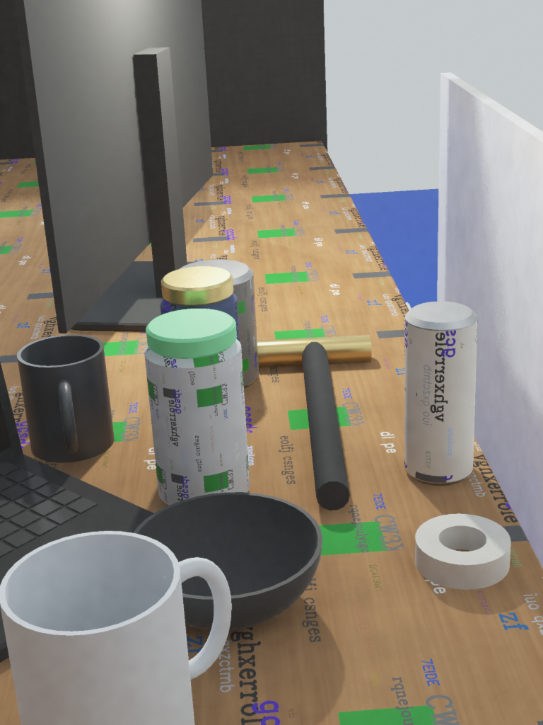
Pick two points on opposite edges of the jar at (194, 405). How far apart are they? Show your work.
Actual span ≈ 6.9 cm
Edge pixels: (150, 410), (244, 400)
Span in the image = √((244 - 150)² + (410 - 400)²) = 95 px
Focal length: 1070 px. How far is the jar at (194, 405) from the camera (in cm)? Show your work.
Depth = focal length × actual span / span in the image = 1070 × 6.9 / 95 = 77.7 cm
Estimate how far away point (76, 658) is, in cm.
49.8
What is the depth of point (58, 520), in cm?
77.5
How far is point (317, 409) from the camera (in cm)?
89.9
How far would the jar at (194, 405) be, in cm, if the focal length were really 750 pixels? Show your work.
Depth = focal length × actual span / span in the image = 750 × 6.9 / 95 = 54.5 cm
